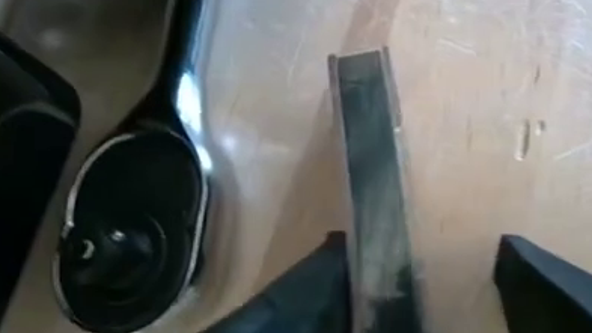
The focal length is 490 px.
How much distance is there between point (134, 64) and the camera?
0.474ft

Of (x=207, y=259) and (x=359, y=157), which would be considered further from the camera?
(x=207, y=259)

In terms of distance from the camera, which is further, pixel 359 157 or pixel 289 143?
pixel 289 143

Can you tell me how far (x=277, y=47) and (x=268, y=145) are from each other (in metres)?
0.028

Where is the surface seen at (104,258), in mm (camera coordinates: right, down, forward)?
(-39, 19, 107)

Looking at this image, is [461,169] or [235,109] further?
[235,109]

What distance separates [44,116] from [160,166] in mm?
28

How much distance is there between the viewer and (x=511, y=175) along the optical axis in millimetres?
107

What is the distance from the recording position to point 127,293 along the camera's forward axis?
4.19 inches

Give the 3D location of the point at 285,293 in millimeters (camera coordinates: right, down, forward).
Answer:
(-1, 19, 76)

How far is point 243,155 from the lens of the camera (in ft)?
0.418

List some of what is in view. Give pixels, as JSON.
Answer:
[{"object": "short dark metal bar", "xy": [378, 274]}]

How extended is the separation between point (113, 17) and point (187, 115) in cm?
5.3

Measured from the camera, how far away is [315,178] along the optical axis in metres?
0.120

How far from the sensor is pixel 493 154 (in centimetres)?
11.0

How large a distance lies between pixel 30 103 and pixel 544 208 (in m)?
0.114

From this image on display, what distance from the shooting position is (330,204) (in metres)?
0.117

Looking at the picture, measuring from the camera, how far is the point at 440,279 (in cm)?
10.5
